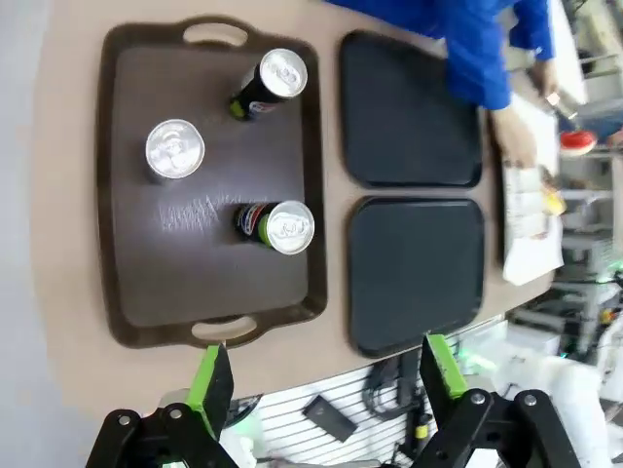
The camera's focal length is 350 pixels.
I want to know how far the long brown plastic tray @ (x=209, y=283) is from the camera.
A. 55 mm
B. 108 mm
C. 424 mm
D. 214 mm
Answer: C
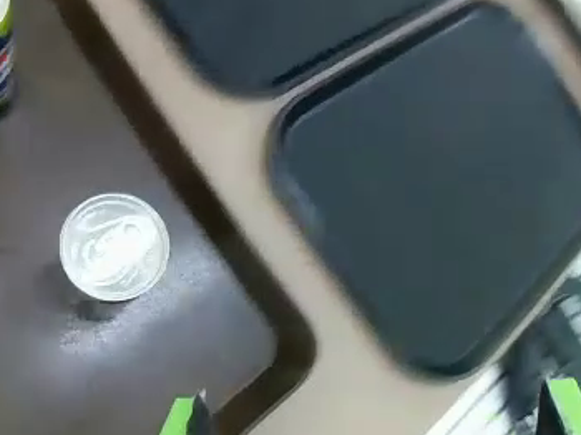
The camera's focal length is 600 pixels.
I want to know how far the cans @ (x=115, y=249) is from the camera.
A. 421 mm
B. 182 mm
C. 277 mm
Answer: C
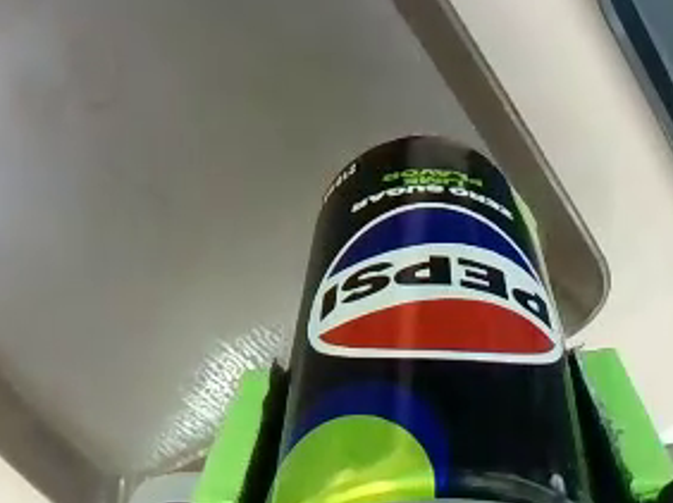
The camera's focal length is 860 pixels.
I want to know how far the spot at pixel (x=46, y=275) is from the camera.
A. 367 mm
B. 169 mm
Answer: A
